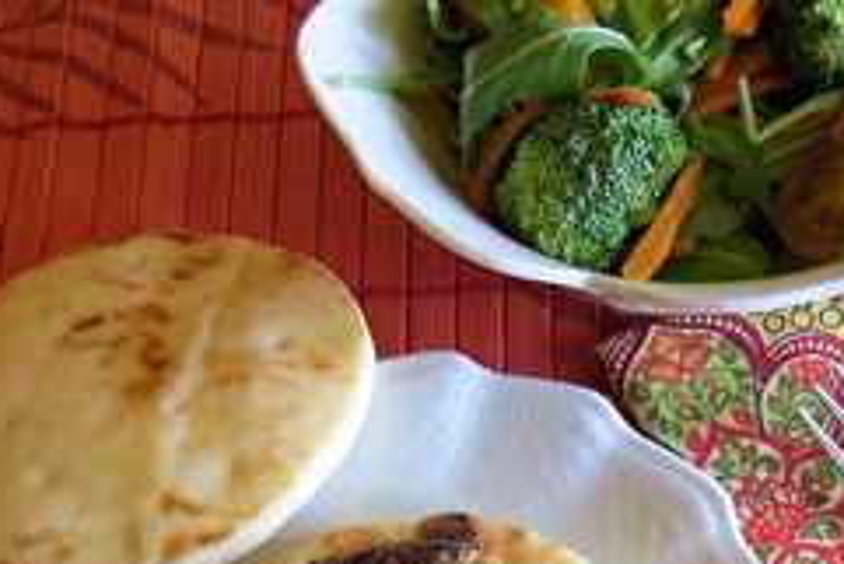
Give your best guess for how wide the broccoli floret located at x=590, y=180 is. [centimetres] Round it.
around 4 centimeters

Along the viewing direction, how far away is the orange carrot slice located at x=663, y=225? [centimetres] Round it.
around 54 centimeters

